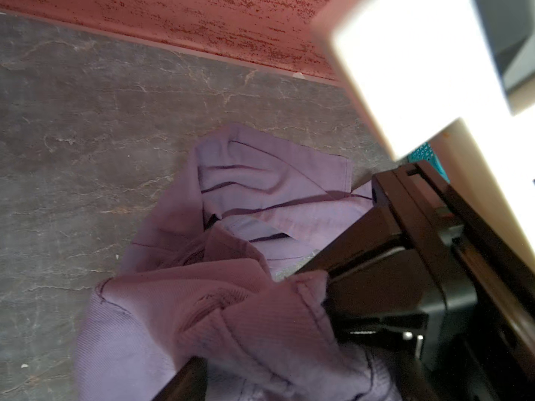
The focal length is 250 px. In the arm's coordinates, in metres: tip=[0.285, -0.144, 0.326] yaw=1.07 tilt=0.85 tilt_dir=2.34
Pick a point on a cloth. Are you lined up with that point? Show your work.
Cloth: at (264, 339)
Spot straight below the gripper: (234, 327)
Offset right in the image ≈ -0.016 m (as if seen from straight overhead; perspective puts the point's pixel right of the landing spot)
Offset up in the image ≈ 0.009 m (as if seen from straight overhead; perspective puts the point's pixel below the landing spot)
Image right, in the arm's axes = (cos(yaw), sin(yaw)) = (cos(1.07), sin(1.07)) = (0.480, 0.877)
Image up, in the arm's axes = (-sin(yaw), cos(yaw)) = (-0.877, 0.480)
Move = offset right * image right + offset up * image up = -0.016 * (0.480, 0.877) + 0.009 * (-0.877, 0.480) = (-0.016, -0.010) m
New position = tip + move = (0.285, -0.144) + (-0.016, -0.010) = (0.269, -0.154) m
Length of the move = sqrt((-0.016)^2 + (-0.010)^2) = 0.019 m
Lined up (within 0.02 m)? 0.019 < 0.02, so yes
